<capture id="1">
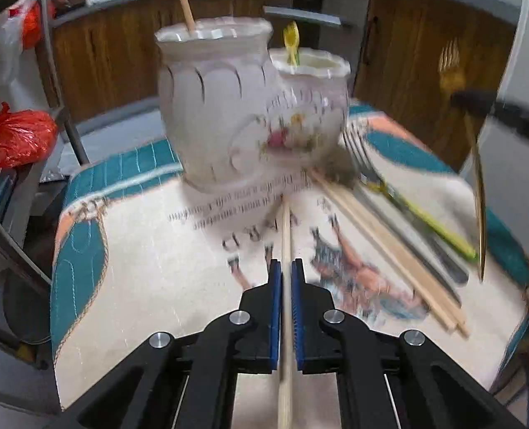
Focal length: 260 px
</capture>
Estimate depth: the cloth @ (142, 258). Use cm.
17
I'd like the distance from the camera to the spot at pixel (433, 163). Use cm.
26
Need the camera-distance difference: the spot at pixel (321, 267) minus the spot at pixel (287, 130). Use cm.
-3
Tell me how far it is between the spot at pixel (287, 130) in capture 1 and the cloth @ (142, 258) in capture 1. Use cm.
15
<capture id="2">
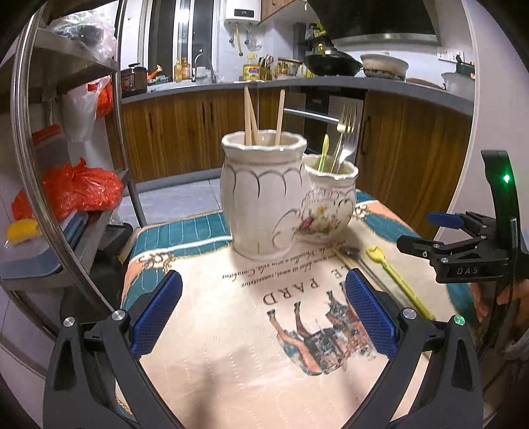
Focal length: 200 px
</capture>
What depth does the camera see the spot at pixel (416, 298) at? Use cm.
17
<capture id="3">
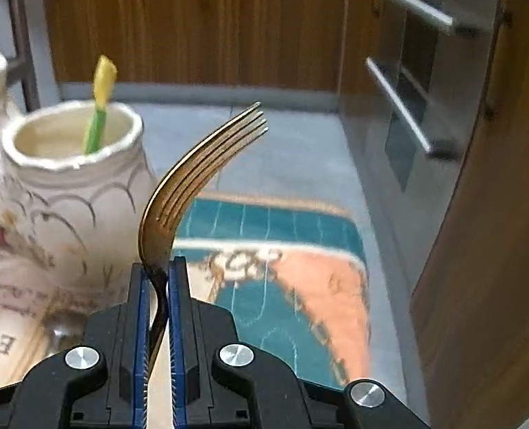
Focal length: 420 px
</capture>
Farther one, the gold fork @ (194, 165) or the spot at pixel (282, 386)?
gold fork @ (194, 165)
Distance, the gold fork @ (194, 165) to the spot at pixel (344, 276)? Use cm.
18
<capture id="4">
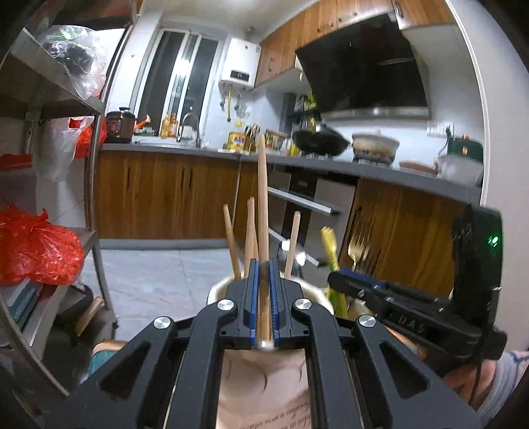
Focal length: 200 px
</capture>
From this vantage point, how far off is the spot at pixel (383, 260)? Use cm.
54
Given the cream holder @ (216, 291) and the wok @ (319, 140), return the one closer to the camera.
cream holder
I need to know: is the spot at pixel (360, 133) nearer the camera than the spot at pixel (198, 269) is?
Yes.
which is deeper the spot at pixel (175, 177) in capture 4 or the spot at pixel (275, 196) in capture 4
spot at pixel (175, 177) in capture 4
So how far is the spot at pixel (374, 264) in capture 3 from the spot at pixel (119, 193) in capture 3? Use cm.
90
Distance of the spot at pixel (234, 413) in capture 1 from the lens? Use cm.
11
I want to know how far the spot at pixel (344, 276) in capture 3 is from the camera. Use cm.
28
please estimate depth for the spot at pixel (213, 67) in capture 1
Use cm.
14
